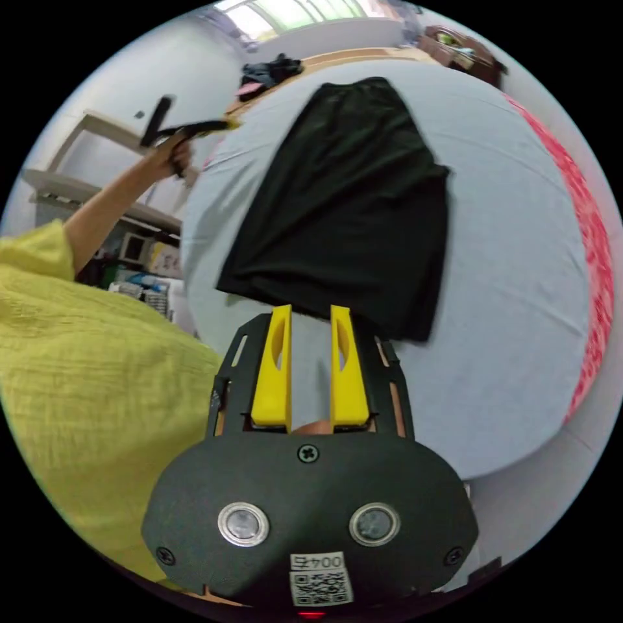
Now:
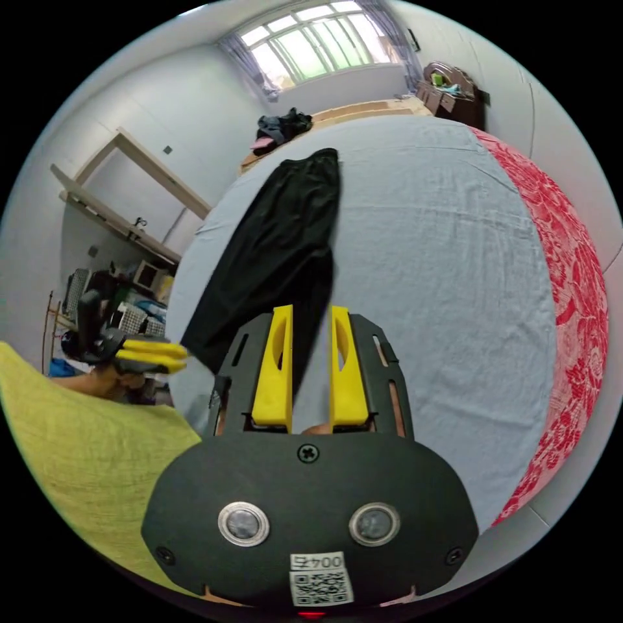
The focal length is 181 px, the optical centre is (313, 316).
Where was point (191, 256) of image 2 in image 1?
[202, 194]
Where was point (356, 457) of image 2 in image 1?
on the gripper
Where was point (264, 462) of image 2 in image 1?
on the gripper
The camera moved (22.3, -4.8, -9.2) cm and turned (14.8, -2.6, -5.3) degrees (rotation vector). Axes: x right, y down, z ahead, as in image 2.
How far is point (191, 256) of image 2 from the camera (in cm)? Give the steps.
In image 1: (202, 194)
Lens distortion: too large to triangulate
Depth by eye ≈ 68.4 cm
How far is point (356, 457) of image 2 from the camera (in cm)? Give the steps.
In image 1: it moves with the camera, so can't triangulate
Depth by eye ≈ 4.5 cm
